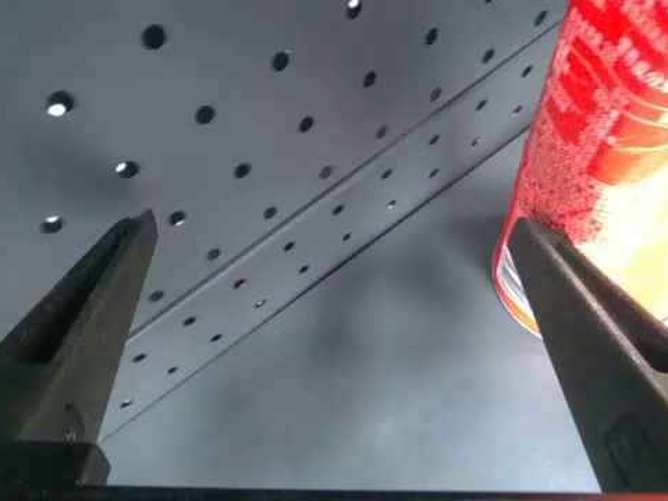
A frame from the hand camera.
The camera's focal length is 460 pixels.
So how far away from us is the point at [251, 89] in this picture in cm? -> 12.2 centimetres, roughly.
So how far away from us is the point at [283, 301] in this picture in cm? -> 20.9 centimetres, roughly.
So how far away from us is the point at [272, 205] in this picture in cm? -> 16.0 centimetres, roughly.
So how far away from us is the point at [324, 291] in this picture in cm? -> 21.2 centimetres, roughly.
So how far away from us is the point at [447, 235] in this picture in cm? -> 21.4 centimetres, roughly.
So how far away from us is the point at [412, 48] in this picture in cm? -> 14.9 centimetres, roughly.
